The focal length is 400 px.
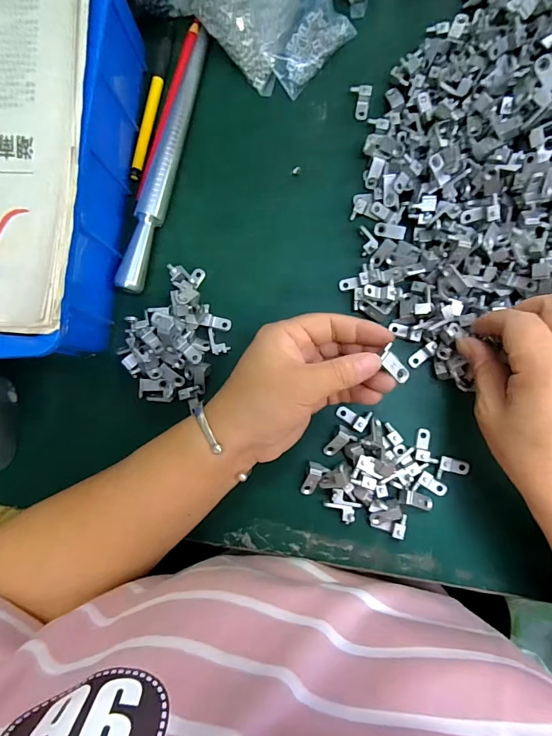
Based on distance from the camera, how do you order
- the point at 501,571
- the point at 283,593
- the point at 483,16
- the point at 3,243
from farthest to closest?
the point at 483,16
the point at 501,571
the point at 3,243
the point at 283,593

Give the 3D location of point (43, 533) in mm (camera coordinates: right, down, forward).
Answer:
(-133, 94, 227)

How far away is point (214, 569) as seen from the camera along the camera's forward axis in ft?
0.81

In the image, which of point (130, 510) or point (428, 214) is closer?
point (130, 510)

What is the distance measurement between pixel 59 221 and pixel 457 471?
315mm

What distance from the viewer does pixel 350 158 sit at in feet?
1.05

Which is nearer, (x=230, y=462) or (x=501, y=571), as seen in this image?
(x=230, y=462)

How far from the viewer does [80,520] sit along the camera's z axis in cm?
22.7

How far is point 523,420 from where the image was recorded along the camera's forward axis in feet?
0.69

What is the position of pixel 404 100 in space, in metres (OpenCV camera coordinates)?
(0.101, -0.210, 0.312)

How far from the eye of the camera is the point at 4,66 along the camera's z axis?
23.8 cm

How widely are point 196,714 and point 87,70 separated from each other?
0.34 metres

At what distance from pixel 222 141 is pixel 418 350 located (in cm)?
23.6

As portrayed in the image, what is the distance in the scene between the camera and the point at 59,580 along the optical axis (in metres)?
0.21

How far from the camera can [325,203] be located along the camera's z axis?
322mm

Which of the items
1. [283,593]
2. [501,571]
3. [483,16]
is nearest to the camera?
[283,593]

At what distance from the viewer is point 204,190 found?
0.33 m

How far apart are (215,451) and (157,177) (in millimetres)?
226

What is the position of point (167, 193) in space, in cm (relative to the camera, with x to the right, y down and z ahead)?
(-8.8, -14.1, 32.1)

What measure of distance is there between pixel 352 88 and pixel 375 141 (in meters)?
0.05

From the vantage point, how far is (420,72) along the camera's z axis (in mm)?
319

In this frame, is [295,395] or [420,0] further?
[420,0]

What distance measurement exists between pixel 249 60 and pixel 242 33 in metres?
0.02
